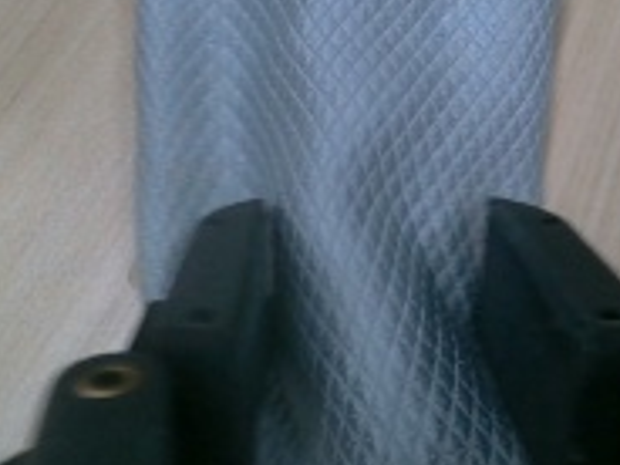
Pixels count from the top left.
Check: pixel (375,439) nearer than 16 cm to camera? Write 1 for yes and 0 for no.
1

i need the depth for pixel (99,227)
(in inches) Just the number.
4.9

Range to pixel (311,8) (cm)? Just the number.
10.3

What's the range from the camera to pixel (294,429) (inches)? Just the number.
3.5

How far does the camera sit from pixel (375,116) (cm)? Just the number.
9.7

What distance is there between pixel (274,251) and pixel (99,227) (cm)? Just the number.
4.2

